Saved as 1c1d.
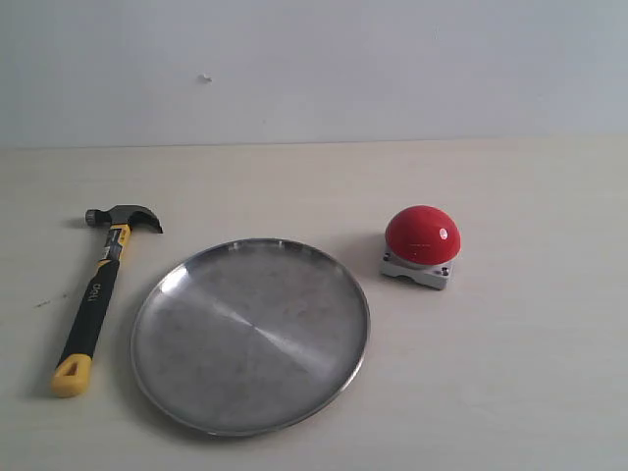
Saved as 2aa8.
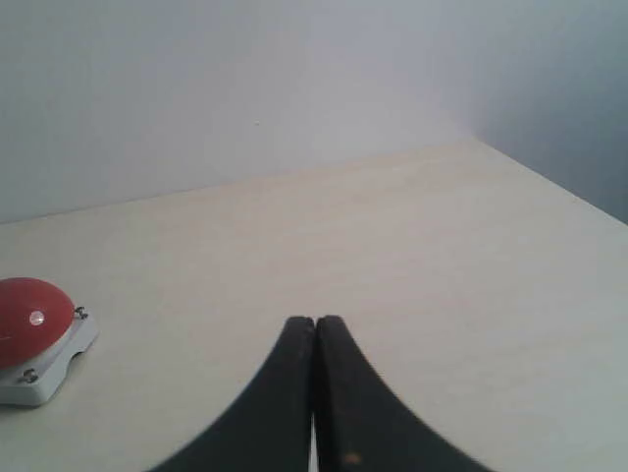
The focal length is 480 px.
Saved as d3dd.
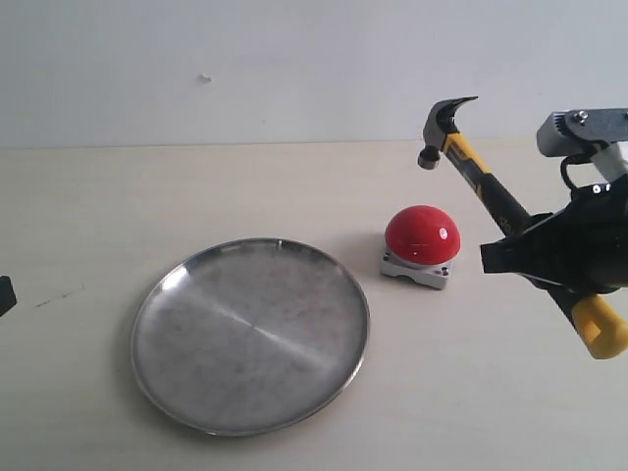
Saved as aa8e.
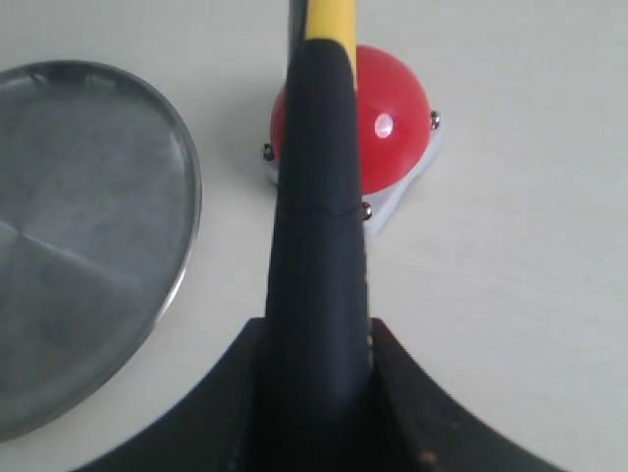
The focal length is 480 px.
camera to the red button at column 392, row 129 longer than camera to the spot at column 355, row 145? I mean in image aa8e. yes
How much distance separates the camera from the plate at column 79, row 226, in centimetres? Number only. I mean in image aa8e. 31.8
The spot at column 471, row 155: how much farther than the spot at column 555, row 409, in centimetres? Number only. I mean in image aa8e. 6.2
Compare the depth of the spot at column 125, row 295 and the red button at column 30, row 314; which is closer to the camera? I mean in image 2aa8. red button at column 30, row 314
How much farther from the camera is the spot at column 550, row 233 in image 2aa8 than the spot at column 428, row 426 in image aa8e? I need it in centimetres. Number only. 42.3
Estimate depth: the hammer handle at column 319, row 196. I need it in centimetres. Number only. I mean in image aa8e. 9.7
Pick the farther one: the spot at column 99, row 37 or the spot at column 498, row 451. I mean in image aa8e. spot at column 99, row 37
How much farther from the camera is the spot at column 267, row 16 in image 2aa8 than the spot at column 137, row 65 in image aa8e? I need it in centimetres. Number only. 19.3
